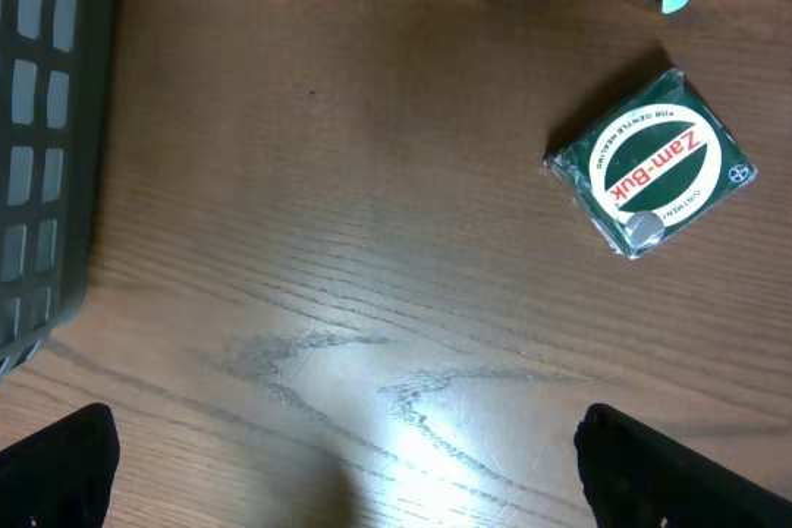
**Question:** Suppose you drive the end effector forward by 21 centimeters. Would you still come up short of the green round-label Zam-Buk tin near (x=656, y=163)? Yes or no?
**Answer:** No.

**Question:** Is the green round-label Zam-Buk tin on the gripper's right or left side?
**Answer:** Looks like right.

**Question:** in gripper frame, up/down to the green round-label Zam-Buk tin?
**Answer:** 1.9 centimeters up.

